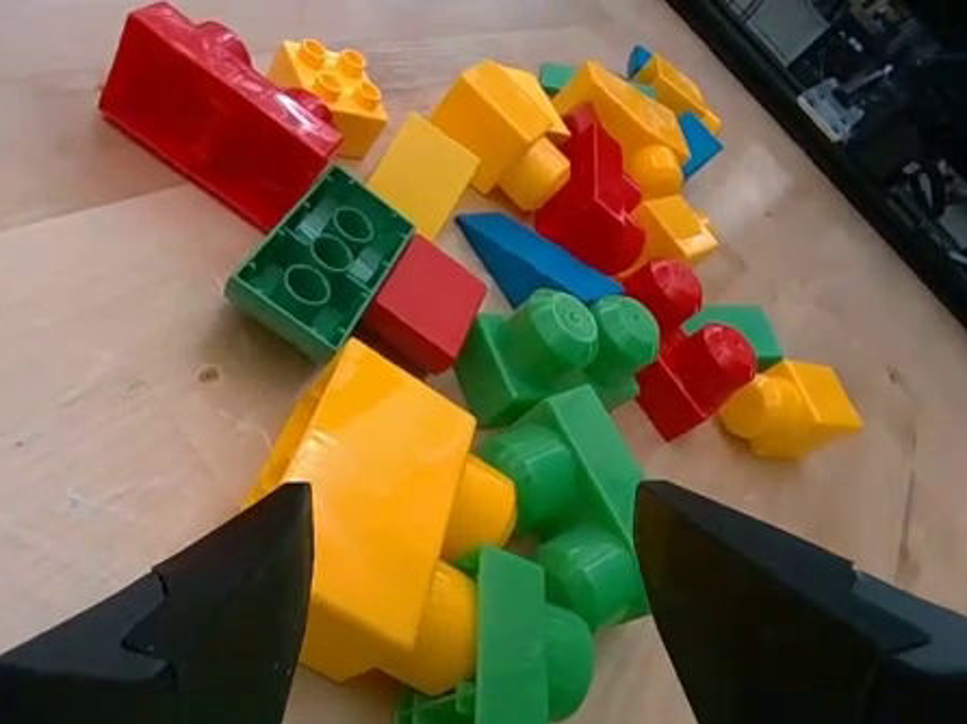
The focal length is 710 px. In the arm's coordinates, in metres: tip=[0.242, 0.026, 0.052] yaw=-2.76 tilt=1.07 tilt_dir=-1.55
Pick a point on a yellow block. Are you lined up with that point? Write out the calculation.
Yellow block: at (378, 510)
Where the gripper would land if lowered vertically: (351, 591)
Gap right in the picture ≈ 0.005 m
Gap up in the picture ≈ 0.017 m
Picture right, in the arm's axes = (cos(yaw), sin(yaw)) = (cos(-2.76), sin(-2.76)) = (-0.928, -0.372)
Picture up, in the arm's axes = (-sin(yaw), cos(yaw)) = (0.372, -0.928)
Move = gap right × picture right + gap up × picture up = 0.005 × (-0.928, -0.372) + 0.017 × (0.372, -0.928) = (0.002, -0.018) m
Goal = tip + move = (0.242, 0.026) + (0.002, -0.018) = (0.244, 0.008) m
Distance to move = √(0.002² + (-0.018)²) = 0.018 m
Lined up (within 0.02 m)? 0.018 < 0.02, so yes
